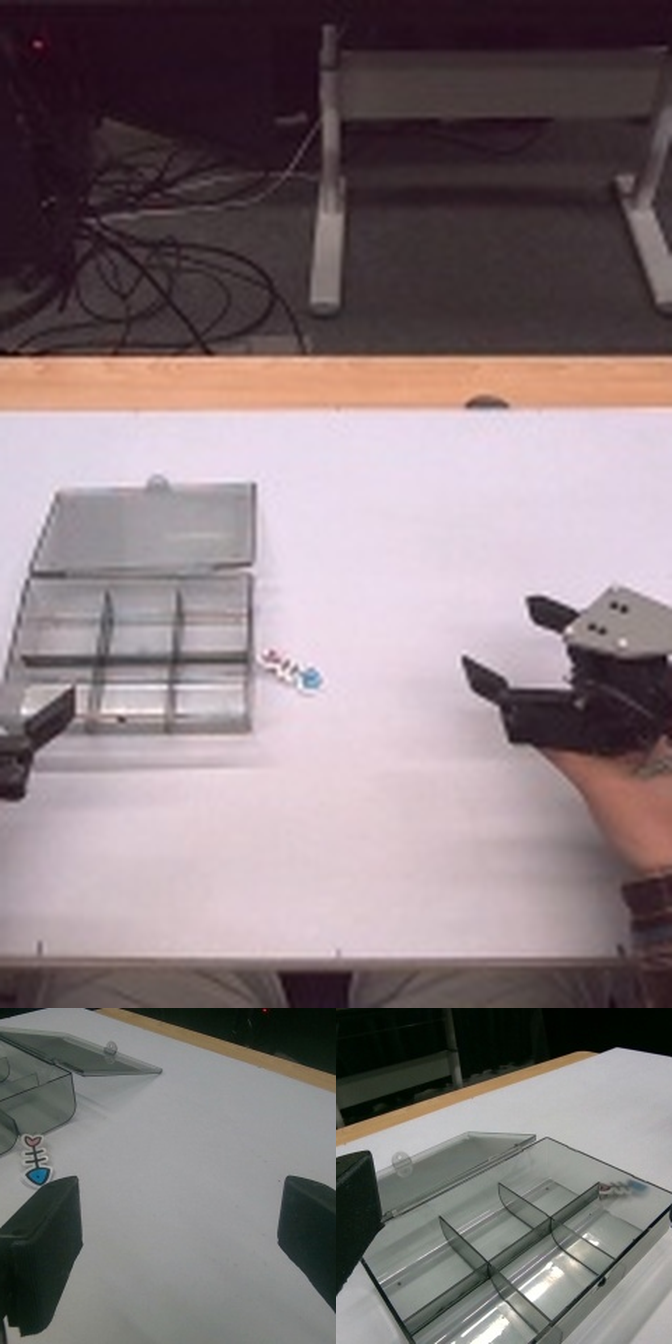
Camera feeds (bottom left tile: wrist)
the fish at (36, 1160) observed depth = 238 millimeters
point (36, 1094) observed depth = 240 millimeters
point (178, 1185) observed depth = 231 millimeters
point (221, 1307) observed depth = 165 millimeters
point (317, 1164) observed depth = 260 millimeters
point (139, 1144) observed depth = 265 millimeters
